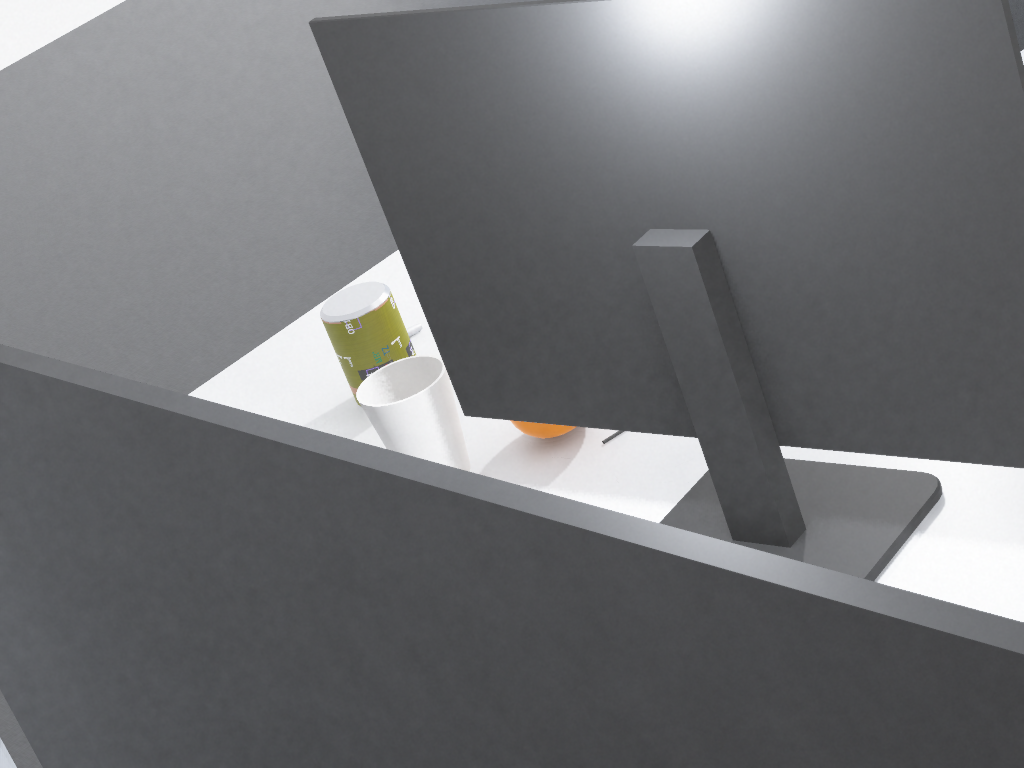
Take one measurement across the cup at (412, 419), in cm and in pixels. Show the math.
Real size ≈ 7.5 cm
Opposite edges: (375, 429), (456, 409)
Size in pixels = √((456 - 375)² + (429 - 409)²) = 83 px
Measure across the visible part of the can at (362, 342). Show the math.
Real size ≈ 7.3 cm
Opposite edges: (336, 354), (404, 325)
Size in pixels = √((404 - 336)² + (354 - 325)²) = 74 px
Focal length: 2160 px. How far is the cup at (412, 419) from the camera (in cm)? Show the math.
Distance from the camera = focal length · real size / size in pixels = 2160 · 7.5 / 83 = 195.2 cm
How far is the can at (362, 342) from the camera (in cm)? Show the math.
Distance from the camera = focal length · real size / size in pixels = 2160 · 7.3 / 74 = 213.1 cm
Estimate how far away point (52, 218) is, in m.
5.19
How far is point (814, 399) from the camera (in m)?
1.61
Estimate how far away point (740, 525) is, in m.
1.70
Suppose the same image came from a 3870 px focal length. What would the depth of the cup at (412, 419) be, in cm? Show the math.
Distance from the camera = focal length · real size / size in pixels = 3870 · 7.5 / 83 = 349.7 cm
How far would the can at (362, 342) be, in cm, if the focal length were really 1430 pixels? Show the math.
Distance from the camera = focal length · real size / size in pixels = 1430 · 7.3 / 74 = 141.1 cm
